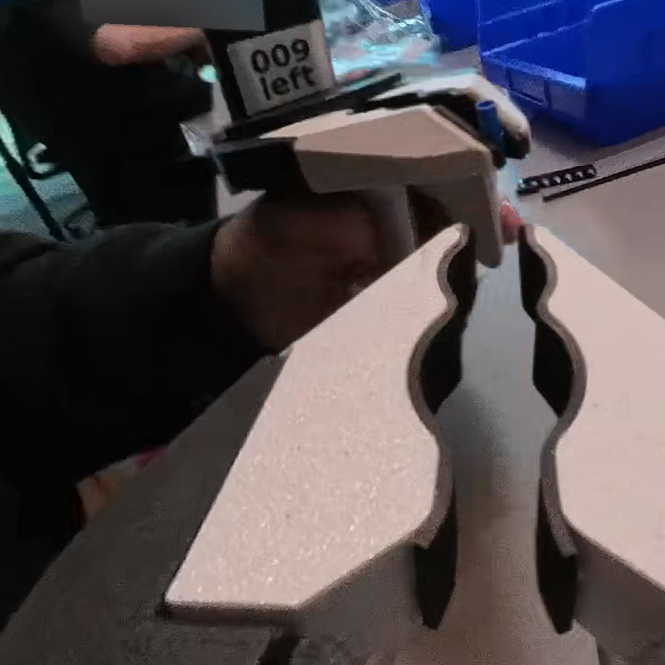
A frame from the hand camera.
Input: What's the camera's distance to pixel x=494, y=274?
[a] 0.368 metres
[b] 0.520 metres
Output: a
Input: Distance of pixel x=366, y=215 from the lens?
[a] 0.075 metres
[b] 0.121 metres
[c] 0.195 metres
[d] 0.047 metres
Output: c
Input: Answer this for the image: pixel x=72, y=160 closer to the camera than pixel x=370, y=16?
[a] No
[b] Yes
Output: a
Input: Tell me the depth offset from pixel x=271, y=595 to pixel x=353, y=398.
Output: 0.021 metres.
Input: Estimate depth: pixel x=285, y=571.
[a] 0.149 metres
[b] 0.034 metres
[c] 0.071 metres
[d] 0.016 metres
Output: c
